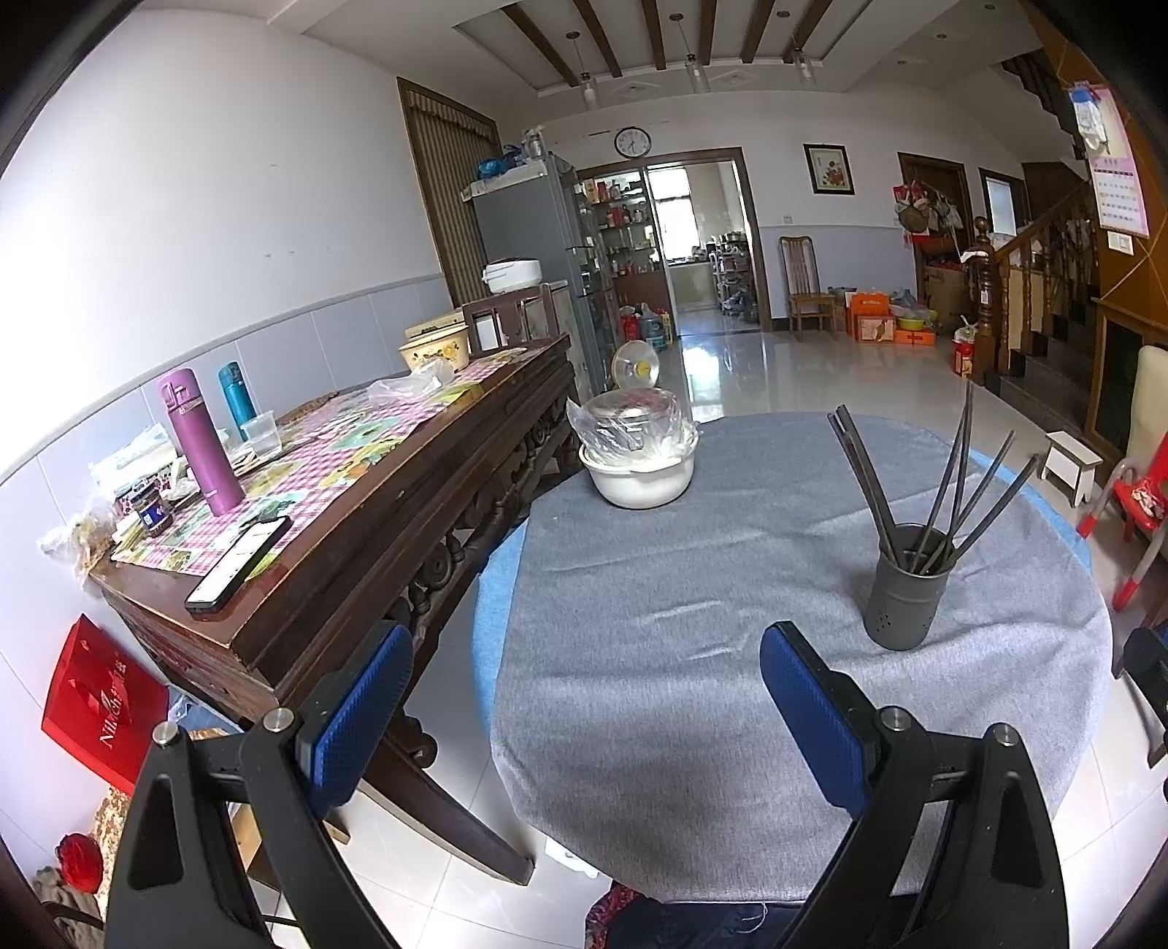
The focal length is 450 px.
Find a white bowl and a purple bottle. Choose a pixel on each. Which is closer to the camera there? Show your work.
White bowl: pixel (630, 489), depth ~ 64.4 cm
Purple bottle: pixel (201, 463), depth ~ 46.9 cm
Depths: 46.9 < 64.4
Closer: purple bottle
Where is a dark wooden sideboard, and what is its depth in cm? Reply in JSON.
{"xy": [399, 548], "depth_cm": 47.1}
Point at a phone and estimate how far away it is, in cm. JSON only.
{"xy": [233, 568], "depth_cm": 32.8}
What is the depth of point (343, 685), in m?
0.083
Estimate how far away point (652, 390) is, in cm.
65.2
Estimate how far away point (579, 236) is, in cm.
284.6
